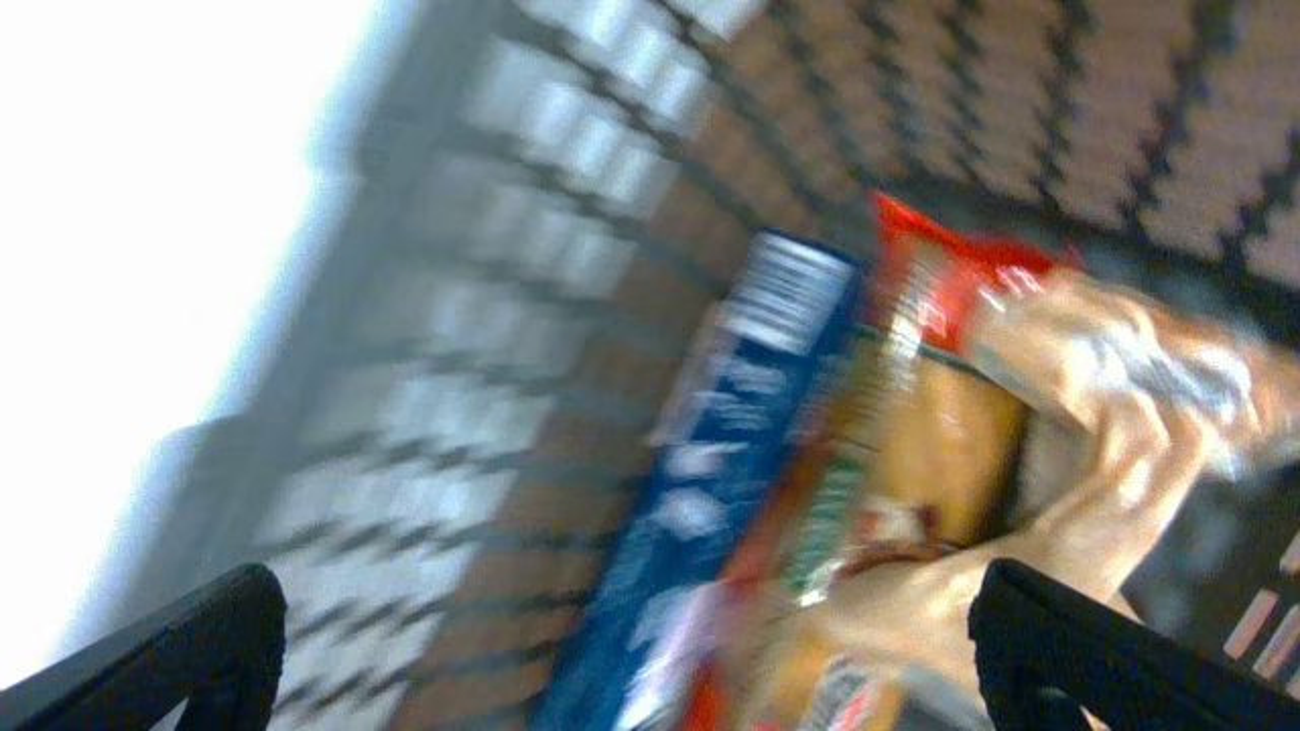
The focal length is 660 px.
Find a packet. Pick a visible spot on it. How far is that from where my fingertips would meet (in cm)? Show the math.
Where the fingertips would meet: at (645, 600), depth ≈ 9.5 cm
Packet: at (634, 648), depth ≈ 30.0 cm
Ahead = object depth - fingertip depth = 30.0 - 9.5 = 20.5 cm
Right of the fingertips ≈ -0.7 cm
Down from the fingertips ≈ 9.5 cm
Distance = √(ahead² + right² + down²) = √(20.5² + (-0.7)² + 9.5²) = 22.6 cm
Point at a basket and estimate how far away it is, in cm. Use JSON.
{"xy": [594, 133], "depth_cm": 22.6}
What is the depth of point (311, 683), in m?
0.239
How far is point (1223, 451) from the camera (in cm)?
25.3
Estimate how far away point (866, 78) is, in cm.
26.9
